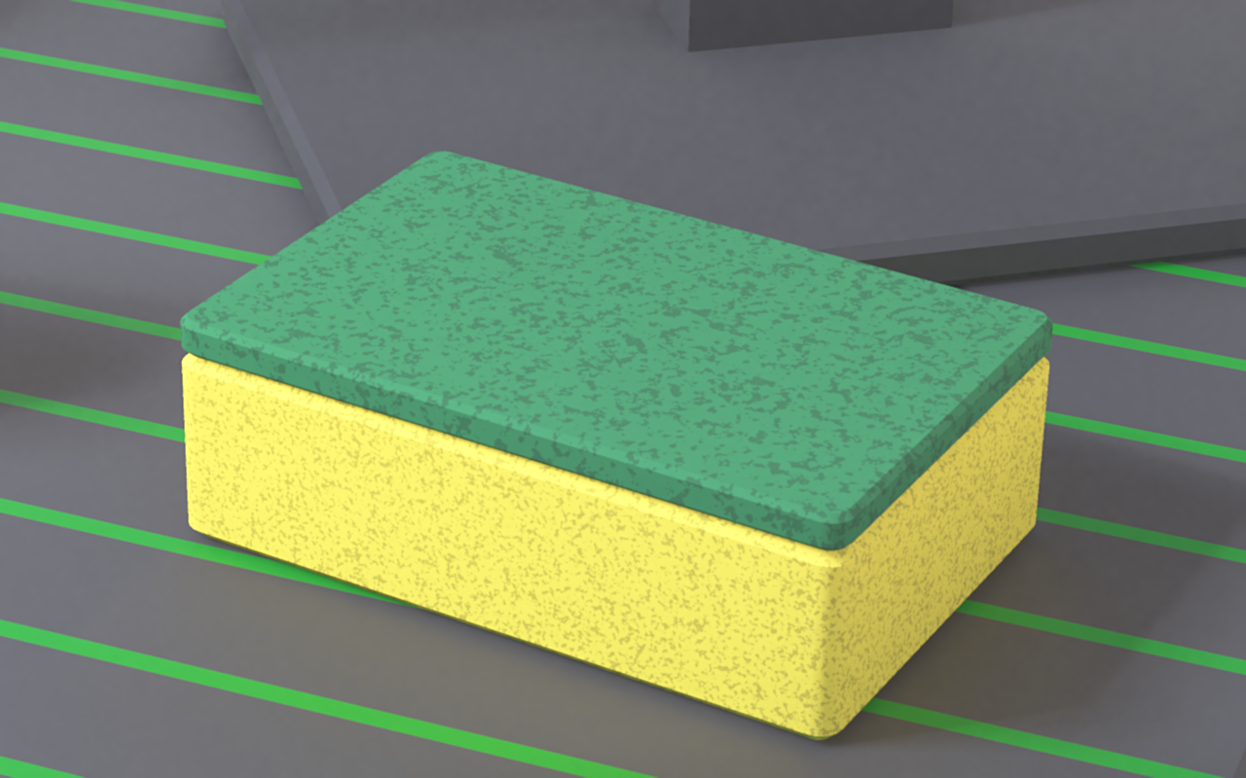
Query: At what distance from the camera does the sponge located at (x=620, y=434) appear? Give it in cm.
Result: 51.4 cm
Query: At what distance from the camera does the point at (x=504, y=269) appear? Give it in cm.
Result: 55.8 cm
Query: At what distance from the camera does the point at (x=372, y=172) appear? Give it in cm.
Result: 65.4 cm
Query: At what distance from the camera does the point at (x=394, y=357) appear? Give it in cm.
Result: 53.2 cm
Query: At what distance from the camera does the point at (x=1043, y=391) appear? Give it in cm.
Result: 55.2 cm
